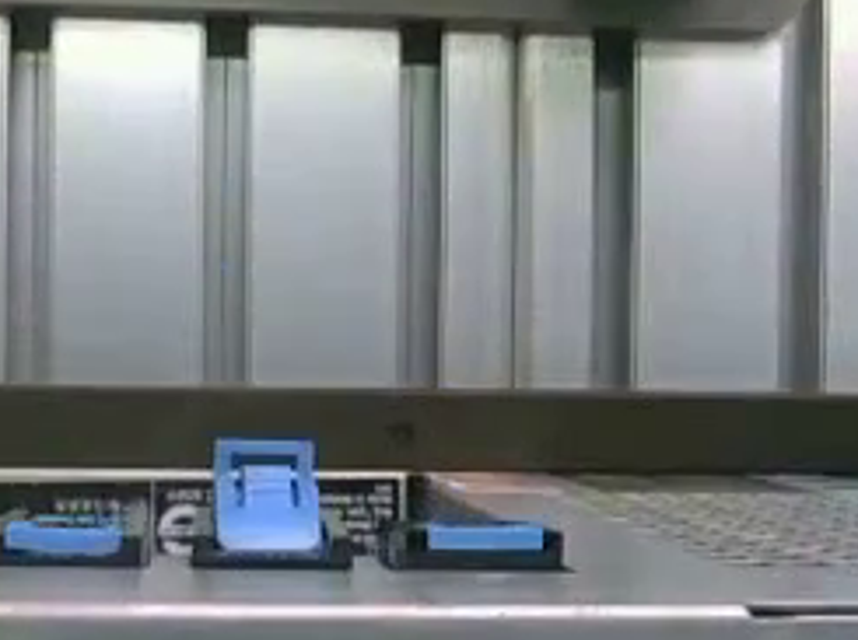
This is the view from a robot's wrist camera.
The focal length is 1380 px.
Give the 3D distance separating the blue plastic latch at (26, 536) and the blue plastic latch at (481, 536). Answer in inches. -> 1.7 inches
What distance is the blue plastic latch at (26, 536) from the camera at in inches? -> 5.3 inches
